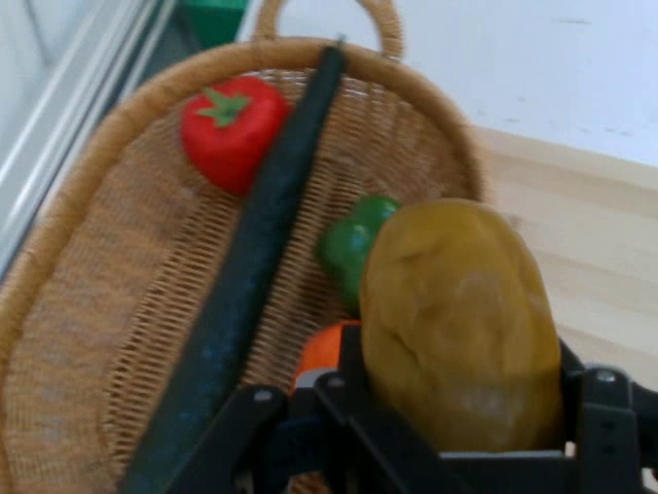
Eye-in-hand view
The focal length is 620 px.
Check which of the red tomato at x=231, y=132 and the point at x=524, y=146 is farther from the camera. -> the point at x=524, y=146
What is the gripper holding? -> A yellowish-brown potato
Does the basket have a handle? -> Yes, it does
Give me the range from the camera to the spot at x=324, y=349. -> 0.321 metres
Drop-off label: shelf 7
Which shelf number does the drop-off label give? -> The drop-off label gives shelf 7.
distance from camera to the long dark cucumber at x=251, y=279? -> 0.370 metres
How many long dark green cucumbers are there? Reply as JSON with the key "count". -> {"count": 1}
